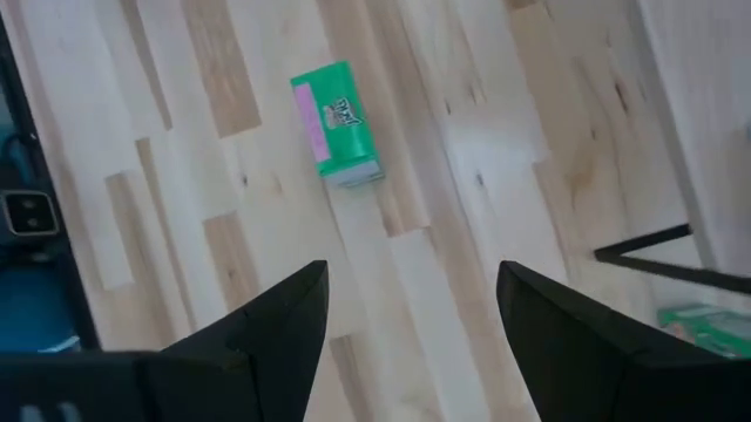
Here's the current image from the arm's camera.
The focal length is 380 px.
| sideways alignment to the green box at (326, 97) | 4.6 centimetres to the left |
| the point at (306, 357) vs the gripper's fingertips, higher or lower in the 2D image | lower |
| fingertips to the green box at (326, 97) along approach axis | 17.0 centimetres |
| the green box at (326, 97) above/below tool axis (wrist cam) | 4.0 centimetres up |
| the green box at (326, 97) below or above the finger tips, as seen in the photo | above |
